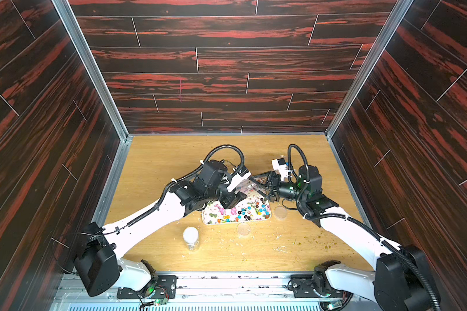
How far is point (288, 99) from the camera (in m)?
1.061
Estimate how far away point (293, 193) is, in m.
0.697
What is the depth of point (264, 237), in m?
0.868
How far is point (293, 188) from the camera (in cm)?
69.1
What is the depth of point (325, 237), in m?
0.867
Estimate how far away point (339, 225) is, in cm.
53.9
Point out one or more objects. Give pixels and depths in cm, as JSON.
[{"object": "jar with white lid", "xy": [190, 234], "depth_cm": 76.2}]
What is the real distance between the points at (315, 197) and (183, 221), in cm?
53.0
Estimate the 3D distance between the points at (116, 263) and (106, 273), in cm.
2.9
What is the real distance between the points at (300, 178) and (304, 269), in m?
0.394
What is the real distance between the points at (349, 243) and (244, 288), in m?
0.416
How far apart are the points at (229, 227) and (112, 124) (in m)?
0.811
